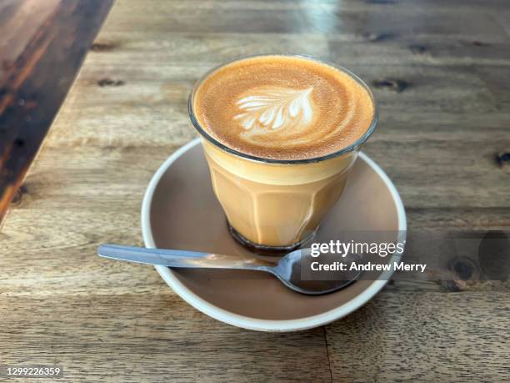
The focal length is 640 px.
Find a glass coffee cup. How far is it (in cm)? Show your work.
Location: (277, 185)
Edge pixels: (215, 194), (348, 173)
Size in the image = √((348 - 215)² + (194 - 173)²) = 135 px
Physical size ≈ 6.9 cm
Depth = focal length · physical size / size in the image = 640 · 6.9 / 135 = 32.7 cm
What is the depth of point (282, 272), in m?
0.33
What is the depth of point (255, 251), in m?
0.36
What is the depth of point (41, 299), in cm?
32.3
